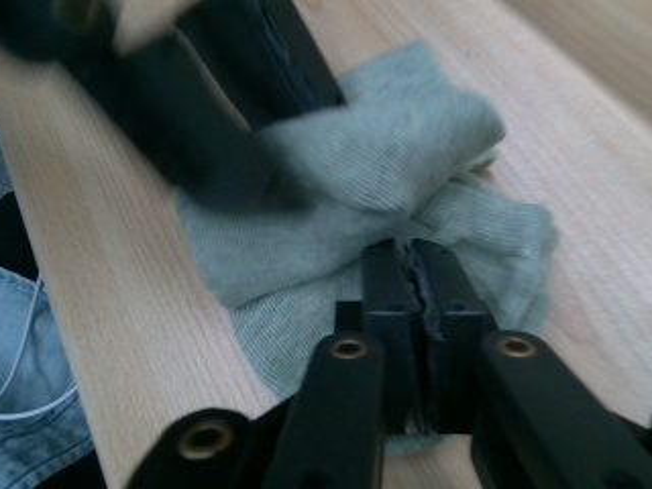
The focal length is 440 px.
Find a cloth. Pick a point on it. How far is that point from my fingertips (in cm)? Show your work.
Where the fingertips would meet: pixel (401, 270), depth: about 11.2 cm
Cloth: pixel (379, 155), depth: about 8.1 cm
Forward = object depth - fingertip depth = 8.1 - 11.2 = -3.1 cm
Right of the fingertips: about -0.6 cm
Down from the fingertips: about -2.3 cm
Total distance = sqrt(forward^2 + right^2 + down^2) = sqrt((-3.1)^2 + (-0.6)^2 + (-2.3)^2) = 3.9 cm
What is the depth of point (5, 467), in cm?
16.6
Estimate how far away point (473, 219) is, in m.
0.098
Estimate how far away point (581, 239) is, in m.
0.115
